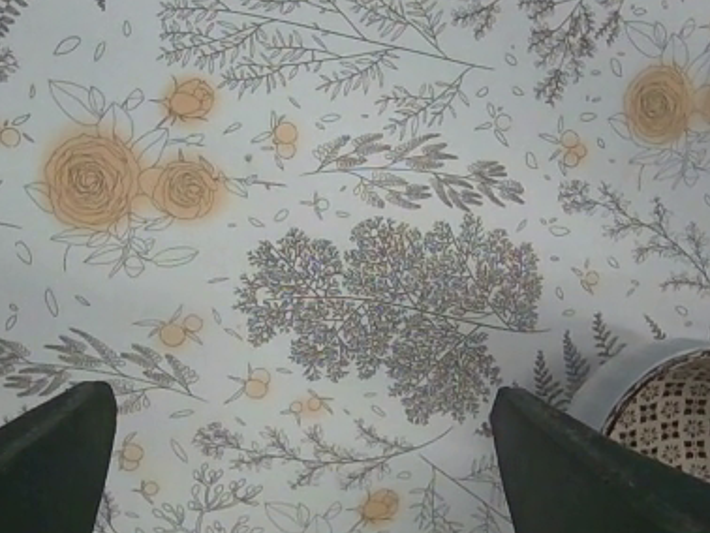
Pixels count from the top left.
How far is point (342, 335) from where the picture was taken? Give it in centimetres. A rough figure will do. 36 centimetres
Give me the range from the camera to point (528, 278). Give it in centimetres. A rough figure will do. 38 centimetres
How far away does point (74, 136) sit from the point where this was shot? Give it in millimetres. 316 millimetres
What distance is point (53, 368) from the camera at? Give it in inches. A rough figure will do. 13 inches
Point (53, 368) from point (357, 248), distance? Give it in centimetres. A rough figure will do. 15 centimetres
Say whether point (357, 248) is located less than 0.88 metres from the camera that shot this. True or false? true
